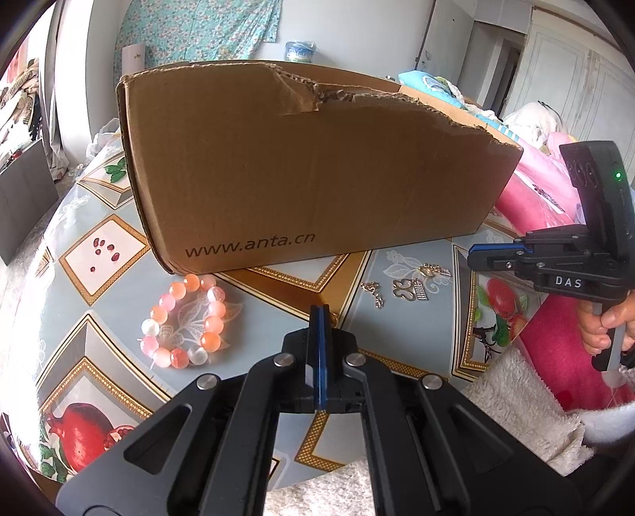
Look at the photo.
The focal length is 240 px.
Q1. Estimate the camera's range to pixel (340, 398). Round it.
A1. Around 7cm.

Q2. What's the length of the vector from pixel (340, 398) to pixel (228, 191)? Round it.
A2. Around 10cm.

Q3. dist pixel (458, 340) to pixel (178, 107)? Round it.
A3. Around 20cm.

Q4. Compute the depth of pixel (178, 107) in camera coordinates. Round it.
A4. Around 7cm.

